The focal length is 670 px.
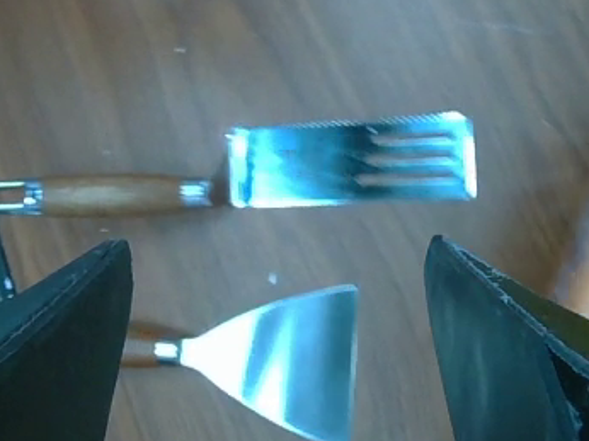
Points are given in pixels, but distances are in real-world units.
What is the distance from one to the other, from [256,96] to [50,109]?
5.40 inches

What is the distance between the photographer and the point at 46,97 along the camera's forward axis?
425mm

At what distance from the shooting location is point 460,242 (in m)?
0.37

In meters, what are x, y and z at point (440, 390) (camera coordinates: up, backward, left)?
(-0.092, -0.371, -0.079)

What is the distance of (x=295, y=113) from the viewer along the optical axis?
0.39 m

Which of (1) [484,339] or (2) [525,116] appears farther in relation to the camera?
(2) [525,116]

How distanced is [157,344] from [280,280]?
0.08 m

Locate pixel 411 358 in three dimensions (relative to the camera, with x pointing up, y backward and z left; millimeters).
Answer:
(-75, -375, -64)

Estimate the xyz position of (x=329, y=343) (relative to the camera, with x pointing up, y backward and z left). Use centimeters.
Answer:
(-6.8, -38.3, -1.9)

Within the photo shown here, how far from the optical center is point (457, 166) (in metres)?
0.37

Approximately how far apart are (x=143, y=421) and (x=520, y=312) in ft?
1.13

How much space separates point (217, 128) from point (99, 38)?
0.329ft

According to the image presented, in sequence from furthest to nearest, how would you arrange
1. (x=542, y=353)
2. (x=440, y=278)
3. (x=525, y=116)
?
1. (x=525, y=116)
2. (x=440, y=278)
3. (x=542, y=353)

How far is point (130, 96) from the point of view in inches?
16.27

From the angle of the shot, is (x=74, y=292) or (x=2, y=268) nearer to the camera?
(x=74, y=292)

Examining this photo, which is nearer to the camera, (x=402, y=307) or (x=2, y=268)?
(x=402, y=307)

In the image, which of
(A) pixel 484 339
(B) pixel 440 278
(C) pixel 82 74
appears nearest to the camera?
(A) pixel 484 339

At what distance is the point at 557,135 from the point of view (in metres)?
0.36

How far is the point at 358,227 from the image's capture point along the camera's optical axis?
382 millimetres

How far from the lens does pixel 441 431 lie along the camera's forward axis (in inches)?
14.58

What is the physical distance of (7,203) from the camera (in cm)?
35.9

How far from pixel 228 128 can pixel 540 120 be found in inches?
6.98

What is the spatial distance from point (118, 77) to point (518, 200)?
0.822ft
